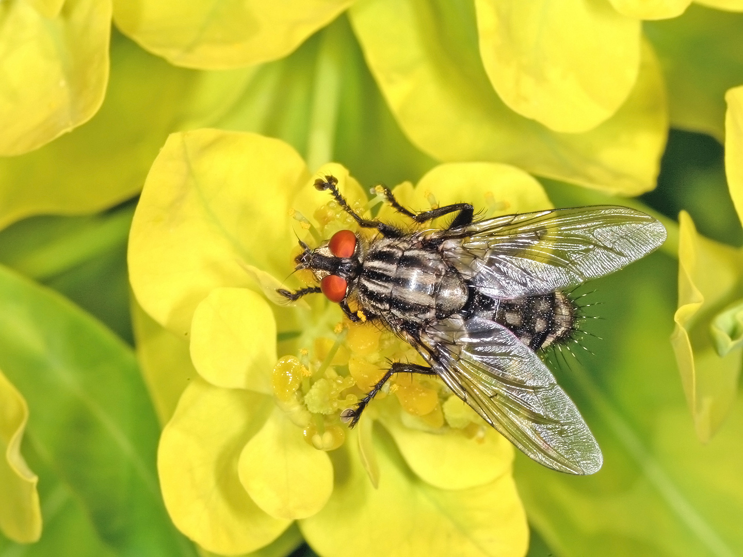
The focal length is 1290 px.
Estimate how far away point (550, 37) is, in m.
0.055
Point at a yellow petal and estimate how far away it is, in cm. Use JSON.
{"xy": [210, 219], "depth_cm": 5.3}
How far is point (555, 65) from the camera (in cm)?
5.6
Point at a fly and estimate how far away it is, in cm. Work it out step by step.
Position in the image: (484, 307)
Opposite edges: (302, 244), (567, 333)
Size in the image = sqrt((567 - 302)**2 + (333 - 244)**2) = 280 px
Real size ~ 1.2 cm
Distance = focal length * real size / size in the image = 1290 * 1.2 / 280 = 5.5 cm
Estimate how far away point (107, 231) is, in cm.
5.7
